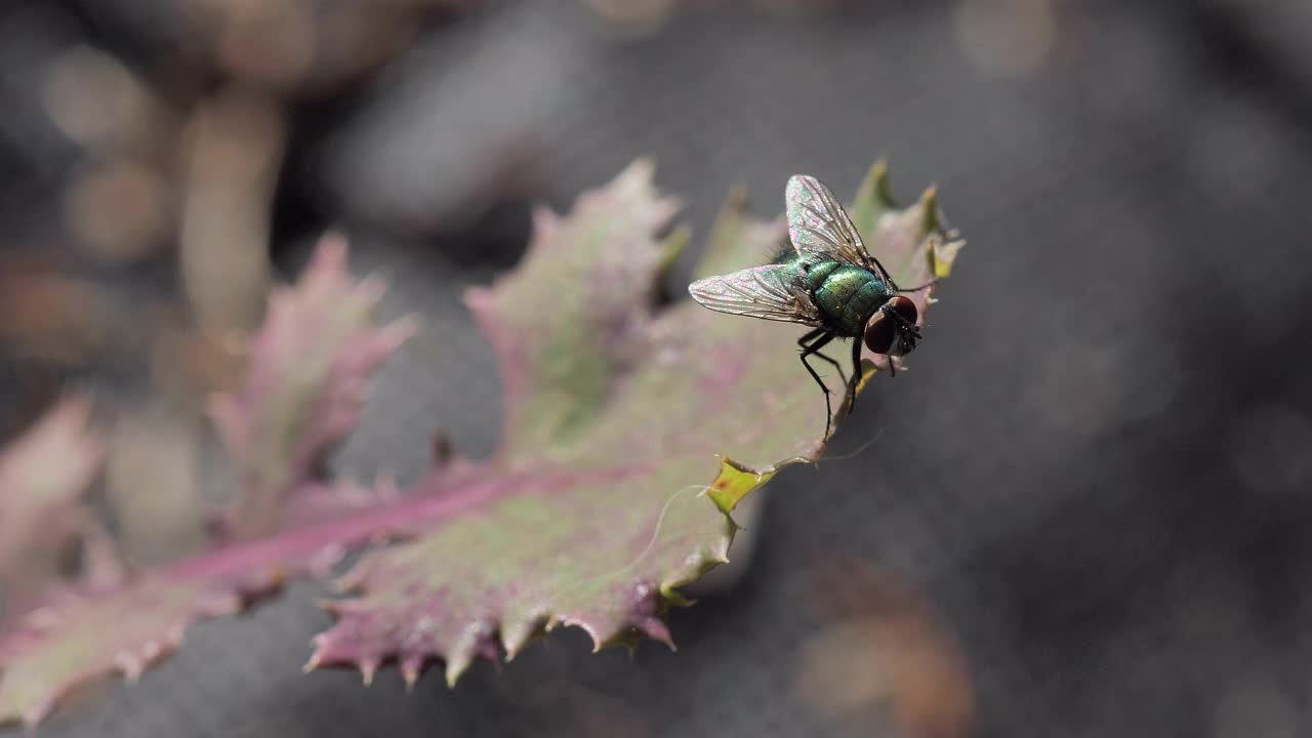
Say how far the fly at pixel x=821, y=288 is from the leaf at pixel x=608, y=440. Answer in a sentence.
The Euclidean distance from the fly at pixel x=821, y=288 to the leaf at pixel x=608, y=440 measures 0.013 m.

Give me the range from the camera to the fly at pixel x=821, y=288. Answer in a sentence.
The fly at pixel x=821, y=288 lies at roughly 0.085 m from the camera.

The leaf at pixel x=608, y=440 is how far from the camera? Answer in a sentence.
The camera is separated from the leaf at pixel x=608, y=440 by 0.090 m.

